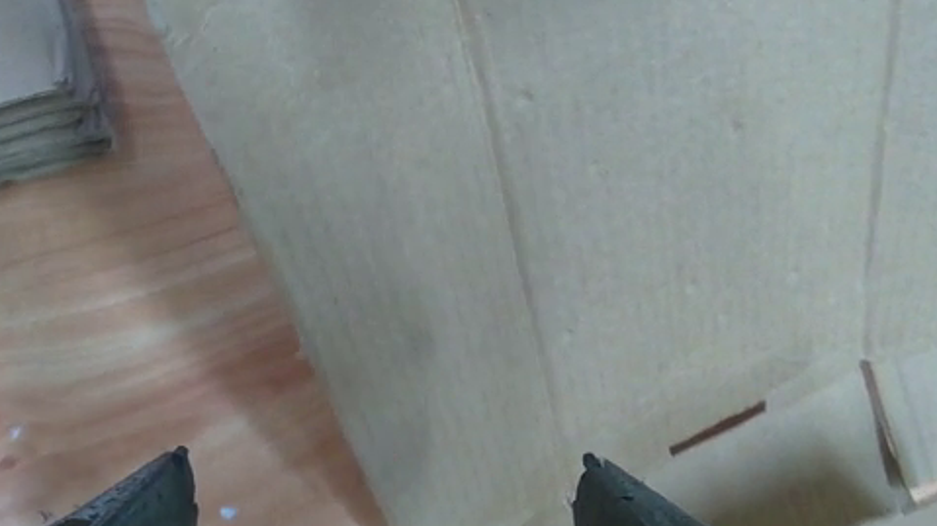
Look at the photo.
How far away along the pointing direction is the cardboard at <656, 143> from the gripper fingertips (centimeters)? 6.4 centimeters
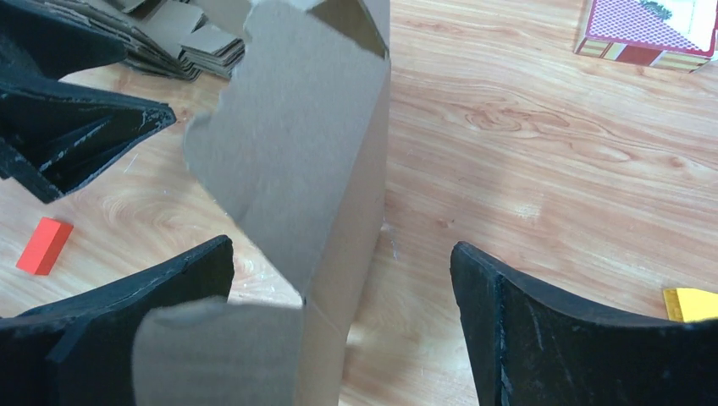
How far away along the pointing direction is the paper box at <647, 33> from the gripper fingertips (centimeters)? 20.6 centimeters
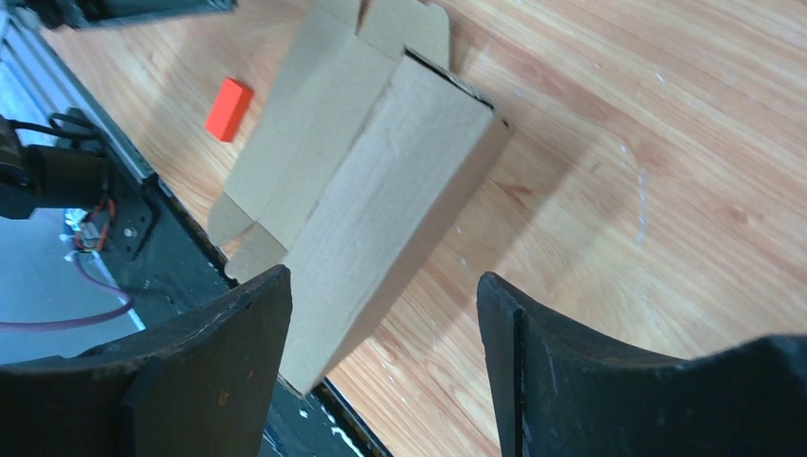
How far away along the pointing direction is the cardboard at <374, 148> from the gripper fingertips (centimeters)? 6.6 centimeters
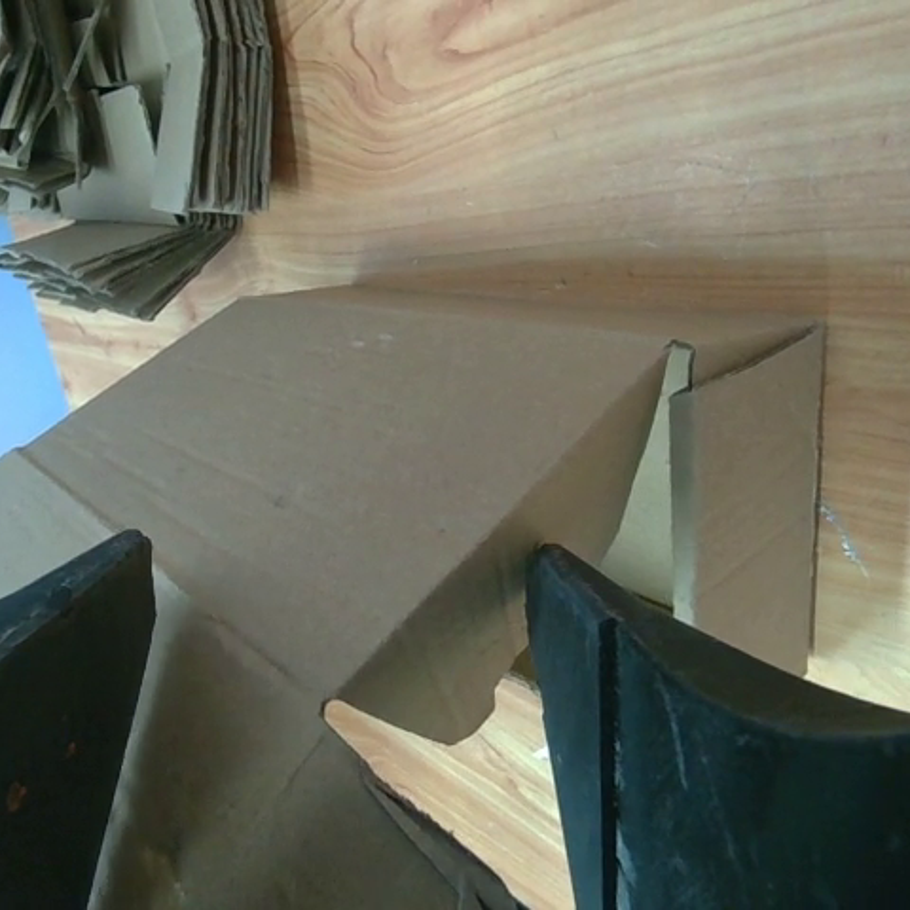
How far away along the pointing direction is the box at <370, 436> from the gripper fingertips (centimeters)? 2.8 centimeters
